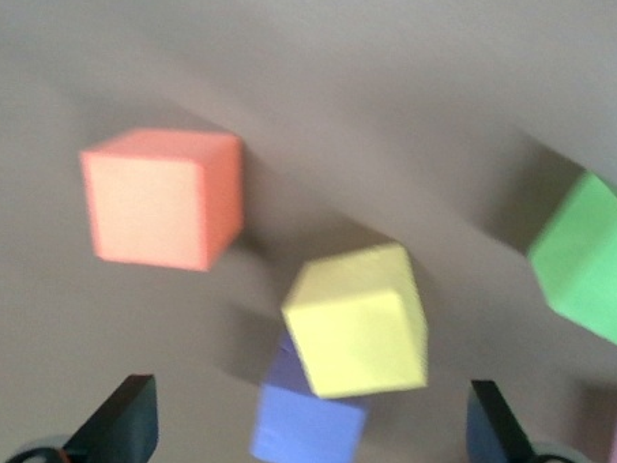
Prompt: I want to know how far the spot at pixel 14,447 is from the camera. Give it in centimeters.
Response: Close to 46.2 cm.

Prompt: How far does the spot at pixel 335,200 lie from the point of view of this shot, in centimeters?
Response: Roughly 31.9 cm from the viewpoint.

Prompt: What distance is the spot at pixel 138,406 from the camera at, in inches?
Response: It's 5.6 in away.

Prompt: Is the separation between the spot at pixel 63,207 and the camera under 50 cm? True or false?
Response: true

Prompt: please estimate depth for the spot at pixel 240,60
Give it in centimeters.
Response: That's 29.6 cm.

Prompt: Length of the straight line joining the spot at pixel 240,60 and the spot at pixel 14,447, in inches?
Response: Straight line: 15.0 in.

